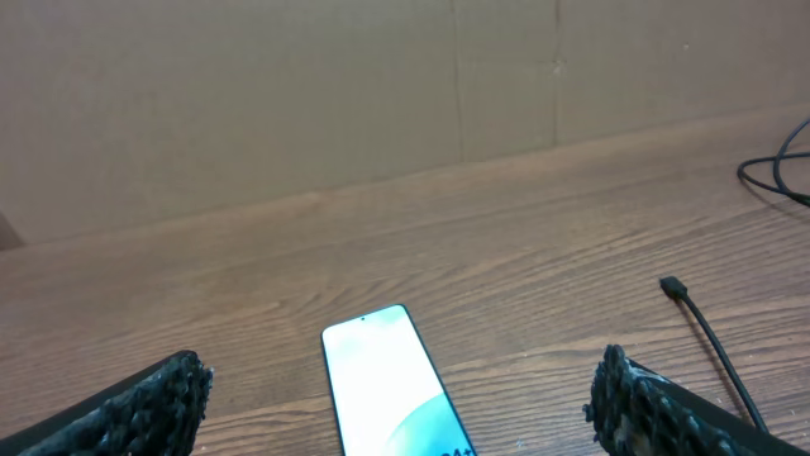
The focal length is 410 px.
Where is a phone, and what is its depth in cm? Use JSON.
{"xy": [395, 411], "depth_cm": 26.9}
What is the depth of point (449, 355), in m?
0.315
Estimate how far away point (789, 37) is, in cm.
60.4
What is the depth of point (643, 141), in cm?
60.4
